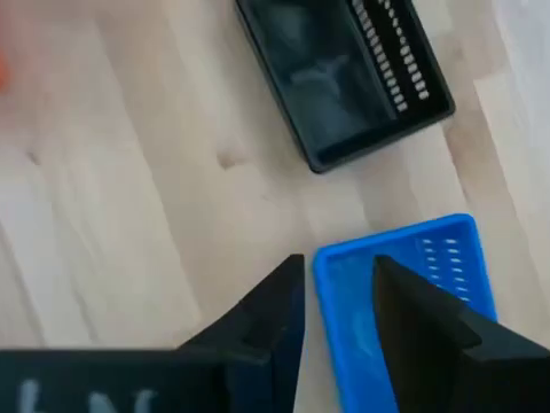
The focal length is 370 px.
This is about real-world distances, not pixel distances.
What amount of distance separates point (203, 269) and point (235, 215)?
44 mm

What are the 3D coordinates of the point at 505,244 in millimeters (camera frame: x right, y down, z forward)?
(204, 34, 309)

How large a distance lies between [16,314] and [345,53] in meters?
0.295

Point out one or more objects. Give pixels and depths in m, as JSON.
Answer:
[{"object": "middle-row blue basket", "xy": [354, 301], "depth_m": 0.282}]

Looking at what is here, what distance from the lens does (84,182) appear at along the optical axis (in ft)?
0.848

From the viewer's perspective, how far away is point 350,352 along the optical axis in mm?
278

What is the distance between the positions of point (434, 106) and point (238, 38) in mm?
154

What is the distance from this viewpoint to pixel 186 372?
0.114 feet

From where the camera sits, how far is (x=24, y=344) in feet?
0.807

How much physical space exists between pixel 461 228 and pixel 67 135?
10.71 inches

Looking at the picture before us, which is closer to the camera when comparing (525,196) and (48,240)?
(48,240)

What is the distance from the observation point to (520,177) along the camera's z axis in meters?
0.316

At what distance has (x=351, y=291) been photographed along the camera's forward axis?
11.09 inches

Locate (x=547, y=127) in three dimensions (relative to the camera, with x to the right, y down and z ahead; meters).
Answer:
(0.256, -0.074, 0.325)

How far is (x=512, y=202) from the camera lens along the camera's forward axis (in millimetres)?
313

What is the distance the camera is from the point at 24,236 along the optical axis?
25.1cm
